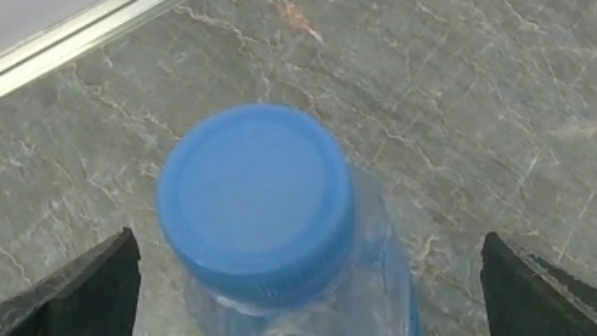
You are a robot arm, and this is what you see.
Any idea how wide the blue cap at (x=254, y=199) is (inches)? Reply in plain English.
The blue cap at (x=254, y=199) has a width of 1.2 inches.

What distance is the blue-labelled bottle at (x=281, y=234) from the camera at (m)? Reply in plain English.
Looking through the camera, the blue-labelled bottle at (x=281, y=234) is about 0.106 metres away.

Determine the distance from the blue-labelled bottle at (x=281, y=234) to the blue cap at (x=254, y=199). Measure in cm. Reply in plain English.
The blue-labelled bottle at (x=281, y=234) and the blue cap at (x=254, y=199) sit about 0.7 centimetres from each other.

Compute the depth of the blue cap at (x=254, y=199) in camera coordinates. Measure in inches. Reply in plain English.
The distance from the camera to the blue cap at (x=254, y=199) is 4.3 inches.

